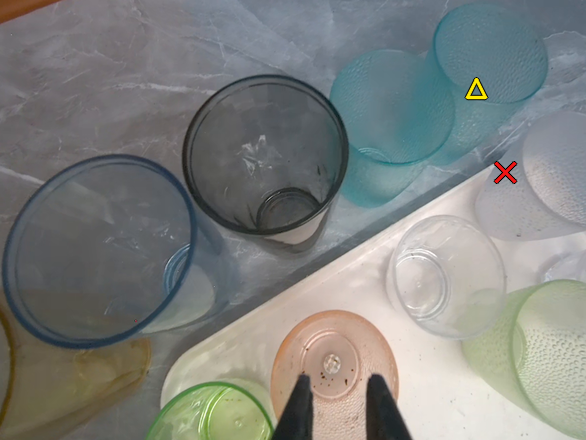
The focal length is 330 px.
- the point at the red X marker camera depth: 21.8 cm
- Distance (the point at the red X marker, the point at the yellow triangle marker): 6.1 cm
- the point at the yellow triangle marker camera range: 20.0 cm
